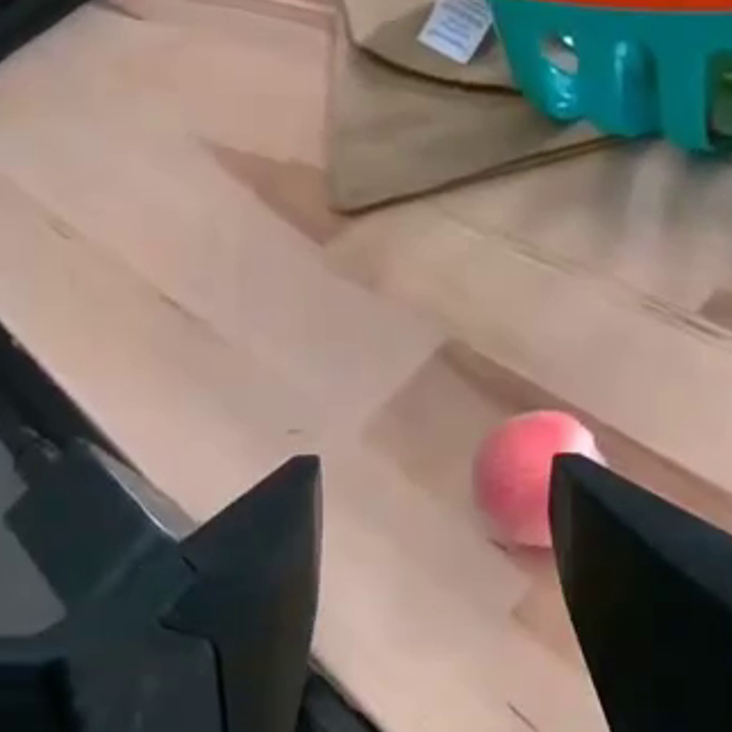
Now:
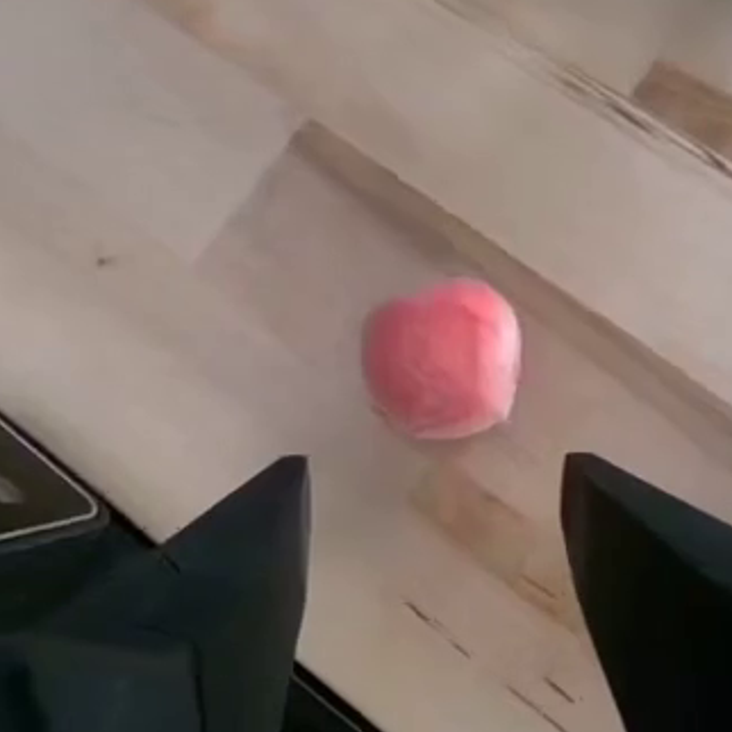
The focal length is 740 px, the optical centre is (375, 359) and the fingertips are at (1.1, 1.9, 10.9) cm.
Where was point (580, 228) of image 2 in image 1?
[658, 401]
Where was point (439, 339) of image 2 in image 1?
[524, 450]
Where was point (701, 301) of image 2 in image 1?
out of view
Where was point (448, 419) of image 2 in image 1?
[534, 526]
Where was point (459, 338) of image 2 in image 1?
[540, 446]
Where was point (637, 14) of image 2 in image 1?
[703, 262]
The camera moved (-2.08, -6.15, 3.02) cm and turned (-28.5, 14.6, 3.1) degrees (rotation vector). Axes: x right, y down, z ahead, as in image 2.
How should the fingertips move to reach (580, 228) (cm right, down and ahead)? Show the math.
In image 1: (658, 401)
Lens distortion: small
Without the rotation = (658, 401) rotated by (28.5, -14.6, -3.1) degrees = (463, 7)
Disparity in y = 7 - 228 = -221 px
Pixels from centre = 7 - 359 = -352 px
Depth = (focal length * move down - pixels from centre * move ahead) / disparity = (740 * (-6.15) - (-352) * 3.02) / (-221) = (-4551 - (-1063.04)) / (-221) = -3487.96 / (-221) = 15.8 cm
Right of the camera = (x - centre x) * depth / focal length = (580 - 375) * 15.8 / 740 = 4.4 cm
Down from the camera = (y - centre y) * depth / focal length = (228 - 359) * 15.8 / 740 = -2.8 cm
Offset = (right, down, depth) - fingertips = (4.4, -2.8, 15.8) - (1.1, 1.9, 10.9) = (3.3, -4.7, 4.9) cm
Between the fingers? no
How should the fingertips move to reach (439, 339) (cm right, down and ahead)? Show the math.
In image 1: (524, 450)
Lens distortion: small
Without the rotation = (524, 450) rotated by (28.5, -14.6, -3.1) degrees = (327, 64)
Disparity in y = 64 - 339 = -275 px
Pixels from centre = 64 - 359 = -295 px
Depth = (focal length * move down - pixels from centre * move ahead) / disparity = (740 * (-6.15) - (-295) * 3.02) / (-275) = (-4551 - (-890.9)) / (-275) = -3660.1 / (-275) = 13.3 cm
Right of the camera = (x - centre x) * depth / focal length = (439 - 375) * 13.3 / 740 = 1.2 cm
Down from the camera = (y - centre y) * depth / focal length = (339 - 359) * 13.3 / 740 = -0.4 cm
Offset = (right, down, depth) - fingertips = (1.2, -0.4, 13.3) - (1.1, 1.9, 10.9) = (0.1, -2.3, 2.4) cm
Between the fingers? no
